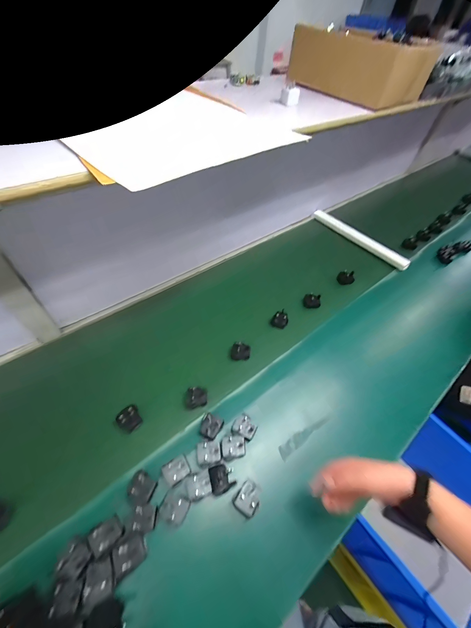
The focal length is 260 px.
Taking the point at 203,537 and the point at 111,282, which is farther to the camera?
the point at 111,282

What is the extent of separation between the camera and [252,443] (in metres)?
0.570

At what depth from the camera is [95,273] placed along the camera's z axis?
1.396 m

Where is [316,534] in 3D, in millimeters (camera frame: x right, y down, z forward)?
(157, 428, 504)

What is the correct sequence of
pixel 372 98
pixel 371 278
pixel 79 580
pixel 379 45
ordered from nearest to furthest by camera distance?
pixel 79 580 < pixel 379 45 < pixel 372 98 < pixel 371 278

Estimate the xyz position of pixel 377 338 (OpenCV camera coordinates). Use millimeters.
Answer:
(548, 93, 1000)

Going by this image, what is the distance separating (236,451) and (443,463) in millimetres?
733

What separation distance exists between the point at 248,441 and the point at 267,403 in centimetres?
9.1

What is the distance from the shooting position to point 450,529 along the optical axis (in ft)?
1.130

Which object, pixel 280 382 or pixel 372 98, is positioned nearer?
pixel 280 382

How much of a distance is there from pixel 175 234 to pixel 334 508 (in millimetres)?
1329

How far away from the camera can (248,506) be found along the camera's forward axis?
0.482 metres

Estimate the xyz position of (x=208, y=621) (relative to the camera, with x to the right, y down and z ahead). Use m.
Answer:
(-0.045, 0.519, 0.438)

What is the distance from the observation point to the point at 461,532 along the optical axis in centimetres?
33.7

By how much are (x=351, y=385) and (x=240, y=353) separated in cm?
64.1

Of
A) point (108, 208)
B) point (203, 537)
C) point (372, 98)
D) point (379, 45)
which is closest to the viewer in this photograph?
point (203, 537)

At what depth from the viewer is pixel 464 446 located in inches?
29.79

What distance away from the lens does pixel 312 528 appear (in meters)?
0.508

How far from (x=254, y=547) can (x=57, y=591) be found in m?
0.324

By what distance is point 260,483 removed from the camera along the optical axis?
1.787 ft

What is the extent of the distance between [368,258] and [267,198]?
1.842ft

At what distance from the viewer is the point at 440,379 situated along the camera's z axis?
2.958ft

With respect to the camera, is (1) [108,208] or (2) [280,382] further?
(1) [108,208]
